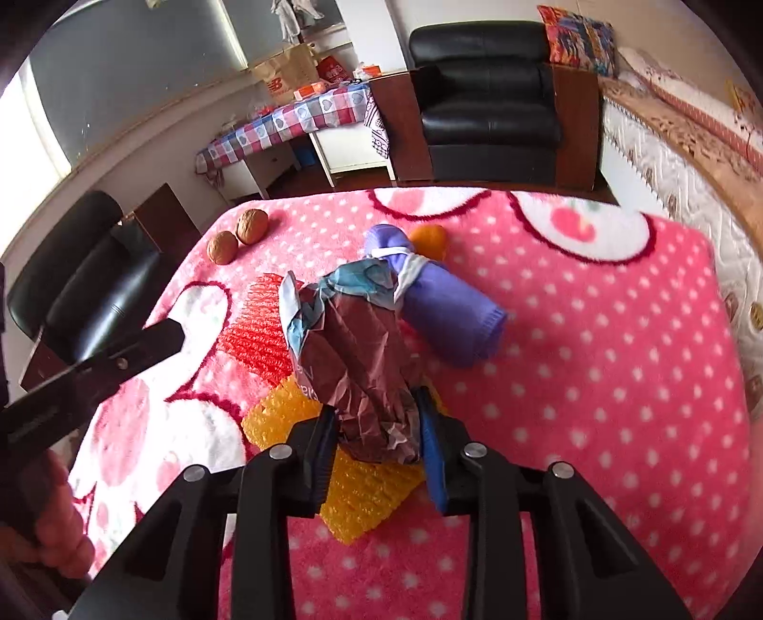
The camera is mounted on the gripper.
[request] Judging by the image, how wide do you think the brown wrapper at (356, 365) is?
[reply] Close to 0.035 m.
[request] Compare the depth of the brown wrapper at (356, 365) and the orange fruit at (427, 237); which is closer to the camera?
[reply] The brown wrapper, I think.
